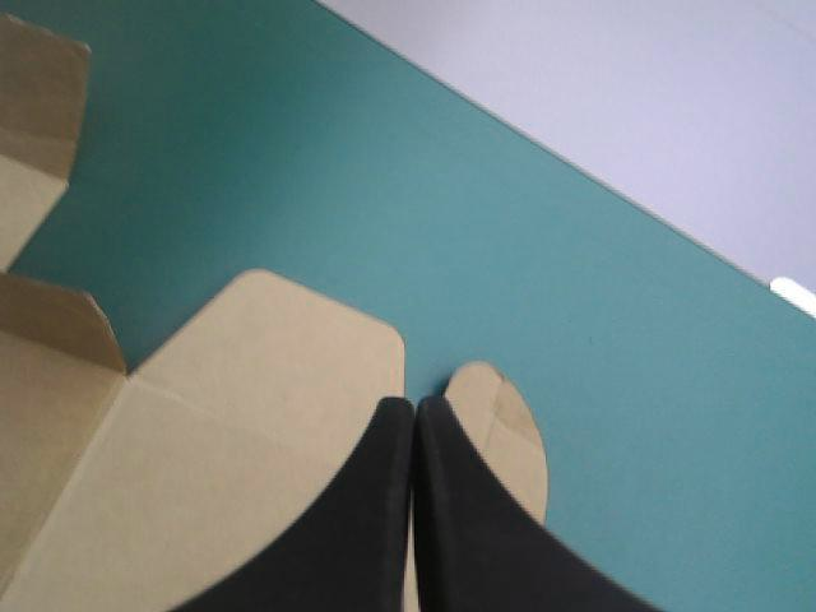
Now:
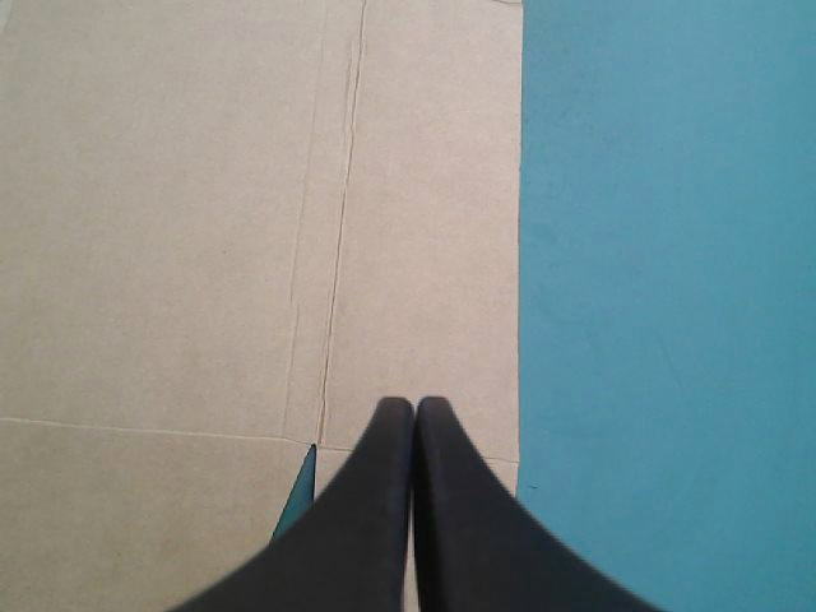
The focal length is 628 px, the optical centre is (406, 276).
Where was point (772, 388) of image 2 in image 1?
out of view
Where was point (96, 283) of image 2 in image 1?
out of view
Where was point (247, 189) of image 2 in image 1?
out of view
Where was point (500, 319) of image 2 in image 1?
out of view
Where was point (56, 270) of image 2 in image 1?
out of view
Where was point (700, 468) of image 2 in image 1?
out of view
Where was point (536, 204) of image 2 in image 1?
out of view
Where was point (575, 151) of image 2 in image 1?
out of view
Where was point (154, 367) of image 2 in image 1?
out of view
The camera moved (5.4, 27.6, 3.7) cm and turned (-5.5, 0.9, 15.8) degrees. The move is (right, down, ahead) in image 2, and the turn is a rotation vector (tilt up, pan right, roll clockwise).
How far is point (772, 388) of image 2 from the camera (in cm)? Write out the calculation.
Same point in image 1: out of view, so can't triangulate
Depth ~ 35.1 cm
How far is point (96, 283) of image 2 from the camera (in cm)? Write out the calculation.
Same point in image 1: out of view, so can't triangulate
Depth ~ 29.6 cm
